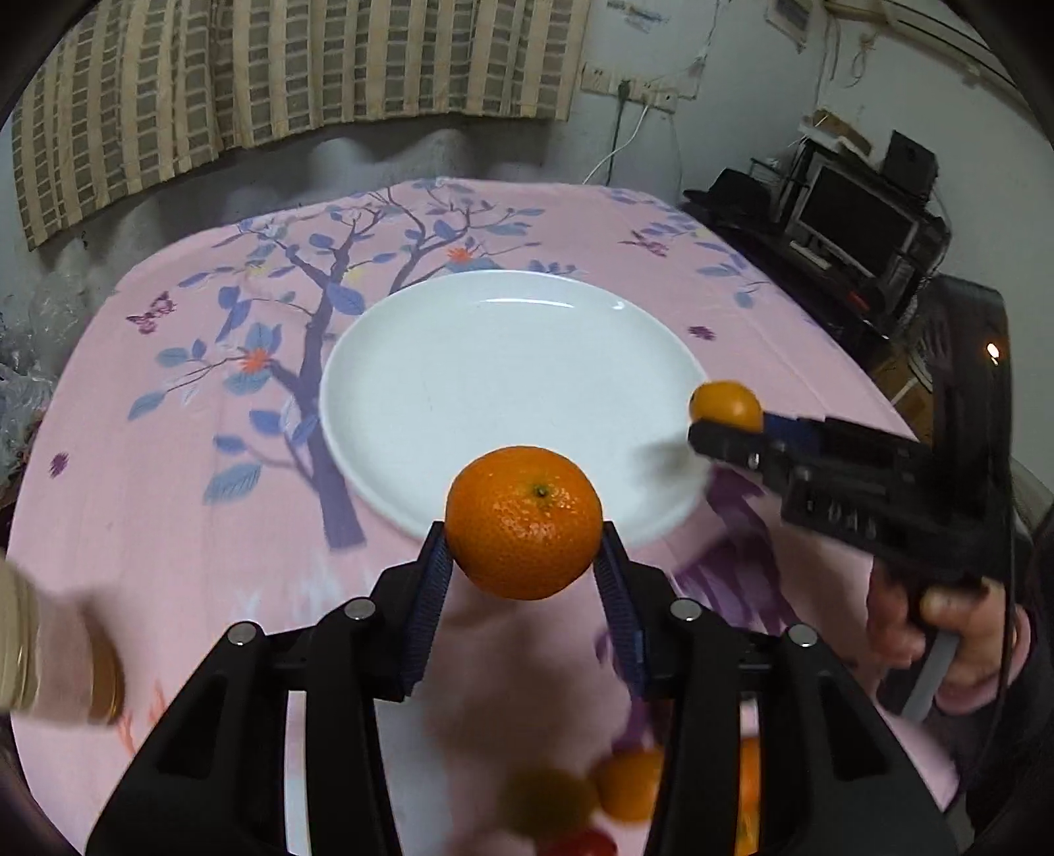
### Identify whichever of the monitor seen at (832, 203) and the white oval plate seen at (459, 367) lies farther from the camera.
monitor

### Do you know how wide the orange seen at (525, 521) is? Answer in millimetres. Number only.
44

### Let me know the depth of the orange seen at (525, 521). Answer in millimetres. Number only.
101

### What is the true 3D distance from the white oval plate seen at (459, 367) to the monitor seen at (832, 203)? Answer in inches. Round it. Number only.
60

